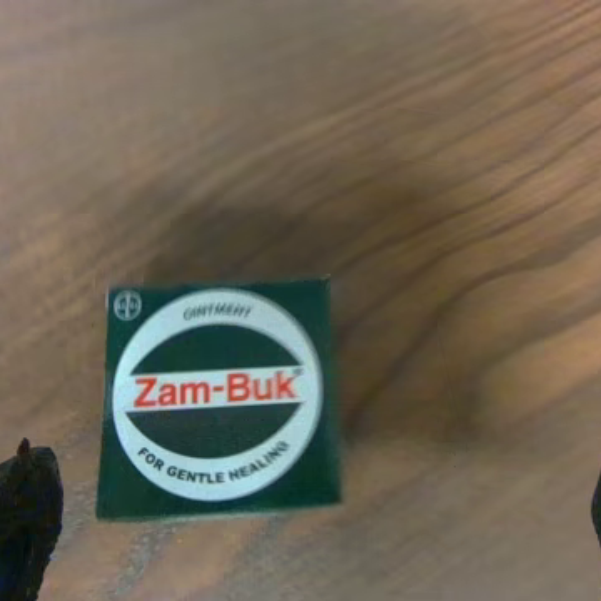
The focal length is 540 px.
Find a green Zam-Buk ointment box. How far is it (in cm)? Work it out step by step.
Position in the image: (221, 391)
Endpoints: (104, 405), (336, 394)
Apparent size = √((336 - 104)² + (405 - 394)²) = 232 px
Real size ≈ 6.2 cm
Distance = focal length · real size / apparent size = 540 · 6.2 / 232 = 14.4 cm
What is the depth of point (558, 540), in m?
0.157
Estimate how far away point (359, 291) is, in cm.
17.9
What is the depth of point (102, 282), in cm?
18.1
